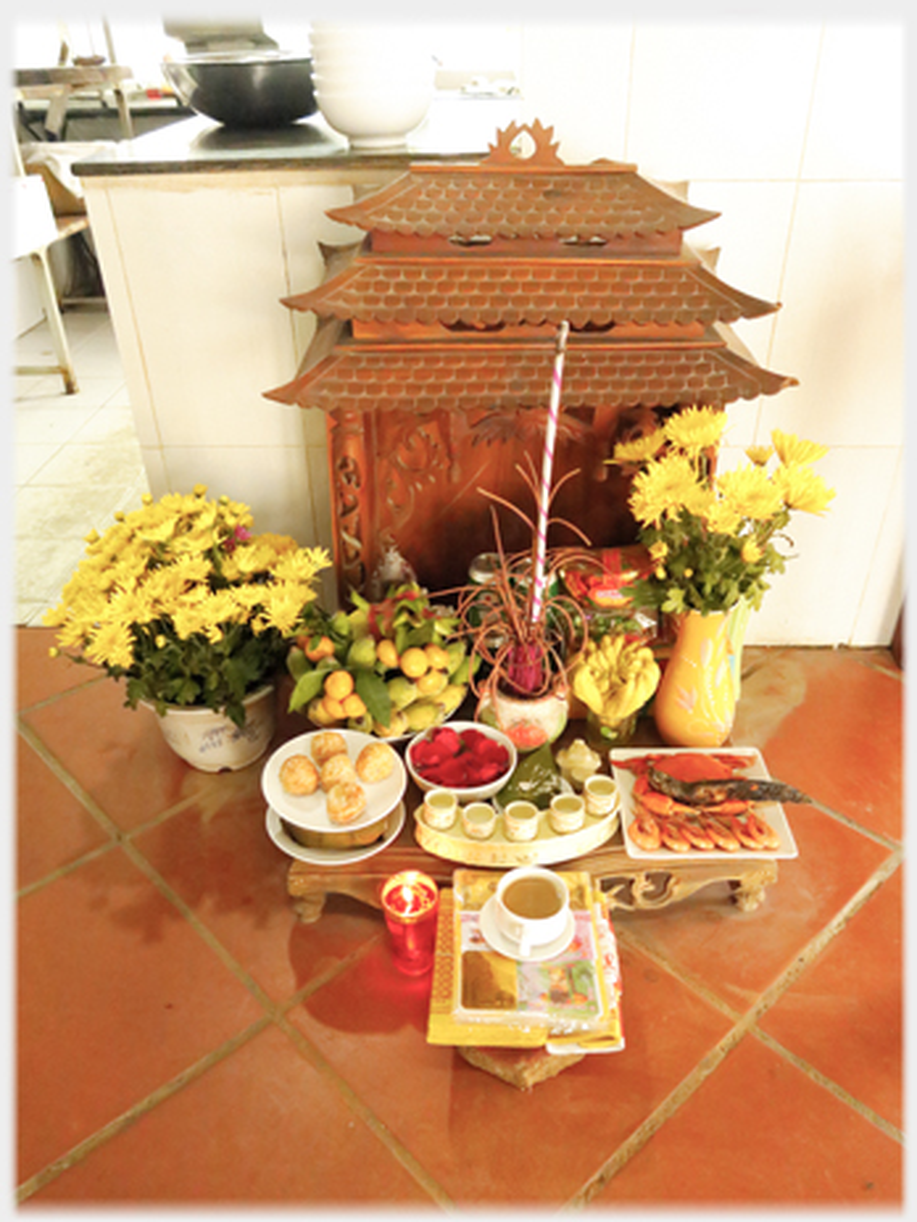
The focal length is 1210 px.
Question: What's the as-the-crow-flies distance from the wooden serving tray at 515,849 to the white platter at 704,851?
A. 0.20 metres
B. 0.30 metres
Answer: A.

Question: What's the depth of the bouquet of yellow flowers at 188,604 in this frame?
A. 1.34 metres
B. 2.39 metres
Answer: A.

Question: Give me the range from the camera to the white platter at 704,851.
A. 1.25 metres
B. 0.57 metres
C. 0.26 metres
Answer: A.

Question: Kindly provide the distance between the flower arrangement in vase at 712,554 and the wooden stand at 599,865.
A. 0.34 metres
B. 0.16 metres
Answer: A.

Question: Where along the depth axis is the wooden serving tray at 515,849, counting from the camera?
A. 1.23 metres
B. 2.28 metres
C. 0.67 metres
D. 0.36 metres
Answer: A.

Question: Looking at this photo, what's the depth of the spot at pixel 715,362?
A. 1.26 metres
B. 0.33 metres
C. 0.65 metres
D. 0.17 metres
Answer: A.

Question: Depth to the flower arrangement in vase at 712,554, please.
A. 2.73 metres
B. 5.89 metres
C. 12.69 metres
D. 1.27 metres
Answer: D.

